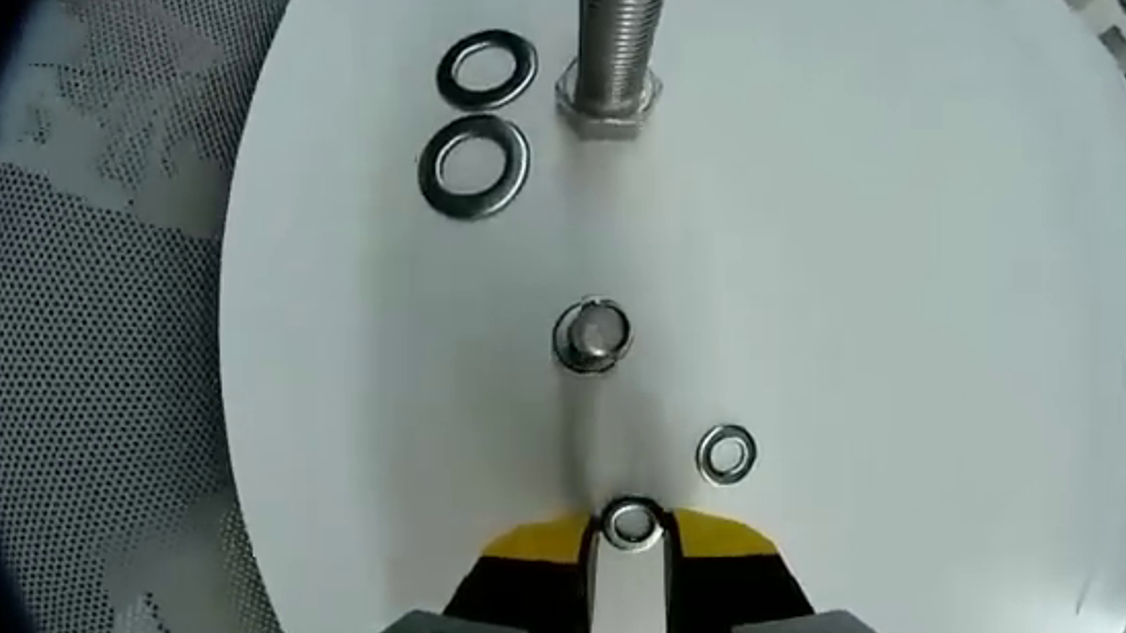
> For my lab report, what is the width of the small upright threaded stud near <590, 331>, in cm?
2.3 cm
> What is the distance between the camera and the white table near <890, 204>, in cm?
13.7 cm
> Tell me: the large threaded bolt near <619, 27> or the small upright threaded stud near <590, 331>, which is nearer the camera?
The large threaded bolt
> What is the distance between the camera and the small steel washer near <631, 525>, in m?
0.124 m
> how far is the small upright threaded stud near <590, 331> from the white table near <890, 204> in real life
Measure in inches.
4.9 in
